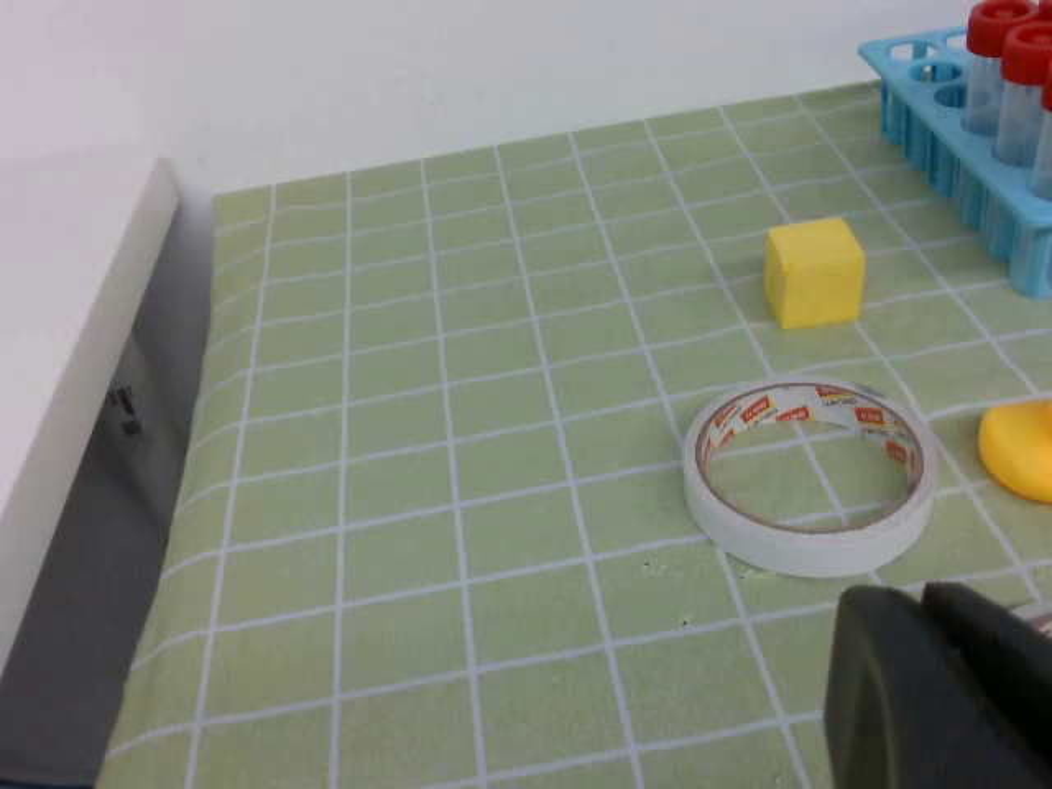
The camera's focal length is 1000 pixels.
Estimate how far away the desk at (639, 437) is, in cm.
46.3
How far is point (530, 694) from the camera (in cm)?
35.6
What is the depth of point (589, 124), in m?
0.69
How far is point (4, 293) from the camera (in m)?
0.56
